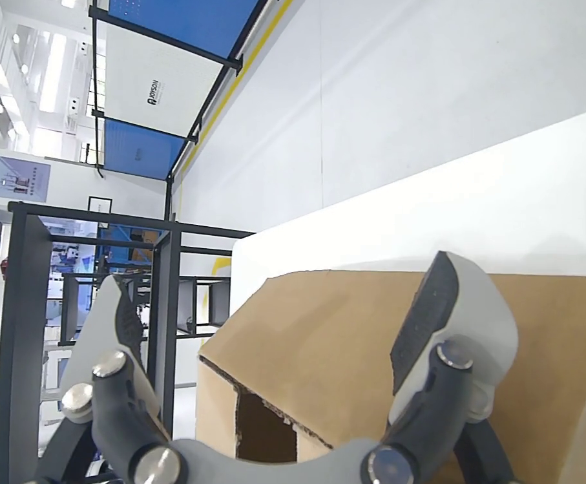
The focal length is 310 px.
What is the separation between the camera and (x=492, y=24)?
2.963 feet

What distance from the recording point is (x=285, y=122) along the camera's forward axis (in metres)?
1.989

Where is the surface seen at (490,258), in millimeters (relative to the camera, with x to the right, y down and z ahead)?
(149, 15, 235)

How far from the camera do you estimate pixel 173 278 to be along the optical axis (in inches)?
32.52

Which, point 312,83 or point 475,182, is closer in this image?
point 475,182

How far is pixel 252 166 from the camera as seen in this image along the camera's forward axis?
2359 mm

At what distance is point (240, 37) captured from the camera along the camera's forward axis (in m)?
2.510

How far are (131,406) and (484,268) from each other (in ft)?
0.814

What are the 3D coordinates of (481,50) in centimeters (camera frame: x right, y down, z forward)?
(57.8, -58.3, 93.0)

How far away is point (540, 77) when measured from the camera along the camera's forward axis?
2.576ft

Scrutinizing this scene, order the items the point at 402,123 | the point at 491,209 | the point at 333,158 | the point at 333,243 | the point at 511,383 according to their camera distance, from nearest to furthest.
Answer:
the point at 511,383 → the point at 491,209 → the point at 333,243 → the point at 402,123 → the point at 333,158

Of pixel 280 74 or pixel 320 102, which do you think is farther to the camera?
pixel 280 74

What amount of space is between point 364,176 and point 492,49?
0.617 meters

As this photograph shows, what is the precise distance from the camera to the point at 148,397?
0.079 m

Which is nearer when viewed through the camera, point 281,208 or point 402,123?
point 402,123

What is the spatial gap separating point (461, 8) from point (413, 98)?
0.316 m

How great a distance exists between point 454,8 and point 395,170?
1.905 feet

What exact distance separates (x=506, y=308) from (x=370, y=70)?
4.971ft

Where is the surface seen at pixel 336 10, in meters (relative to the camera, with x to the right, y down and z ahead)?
(0.228, -1.218, 1.621)

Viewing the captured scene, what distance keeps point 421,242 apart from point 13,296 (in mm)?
787

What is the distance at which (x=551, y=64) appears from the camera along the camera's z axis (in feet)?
2.503

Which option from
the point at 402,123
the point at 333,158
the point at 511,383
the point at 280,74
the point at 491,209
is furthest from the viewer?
the point at 280,74

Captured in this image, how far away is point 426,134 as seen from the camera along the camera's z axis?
108.9cm
